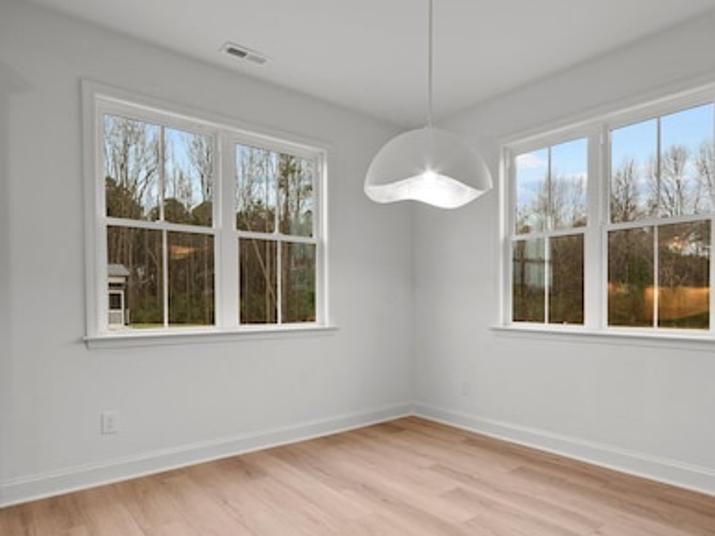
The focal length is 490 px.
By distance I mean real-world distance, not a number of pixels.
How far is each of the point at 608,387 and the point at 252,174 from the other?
10.2ft

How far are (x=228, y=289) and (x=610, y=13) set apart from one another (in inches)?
124

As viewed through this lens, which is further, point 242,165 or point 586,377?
point 242,165

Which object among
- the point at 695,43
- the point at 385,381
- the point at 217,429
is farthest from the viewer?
the point at 385,381

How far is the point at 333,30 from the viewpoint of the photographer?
330 centimetres

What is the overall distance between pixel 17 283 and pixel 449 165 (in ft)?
8.36

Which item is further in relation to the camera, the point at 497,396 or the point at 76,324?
the point at 497,396

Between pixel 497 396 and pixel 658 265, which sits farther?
pixel 497 396

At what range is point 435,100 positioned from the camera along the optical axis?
4.26m

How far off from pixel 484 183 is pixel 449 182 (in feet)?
0.54

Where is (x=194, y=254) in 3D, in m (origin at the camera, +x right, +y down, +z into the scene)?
(-1.12, -0.08, 3.77)

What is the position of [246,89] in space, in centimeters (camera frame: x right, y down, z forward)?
(-79, -133, 400)

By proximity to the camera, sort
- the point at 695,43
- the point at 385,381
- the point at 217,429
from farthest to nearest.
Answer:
the point at 385,381 > the point at 217,429 > the point at 695,43

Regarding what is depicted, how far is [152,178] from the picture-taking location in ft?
12.0

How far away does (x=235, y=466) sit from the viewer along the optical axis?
3.47 meters

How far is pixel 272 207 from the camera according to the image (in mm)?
4165

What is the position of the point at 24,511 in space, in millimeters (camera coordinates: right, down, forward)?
(-1767, 1332, 2917)

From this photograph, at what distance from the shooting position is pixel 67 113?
3.33 m

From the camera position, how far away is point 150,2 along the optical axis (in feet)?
10.4

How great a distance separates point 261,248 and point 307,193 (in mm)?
658

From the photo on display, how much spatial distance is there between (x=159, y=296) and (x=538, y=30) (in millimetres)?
3054

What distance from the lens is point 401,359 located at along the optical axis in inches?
186

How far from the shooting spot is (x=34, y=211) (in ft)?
10.5
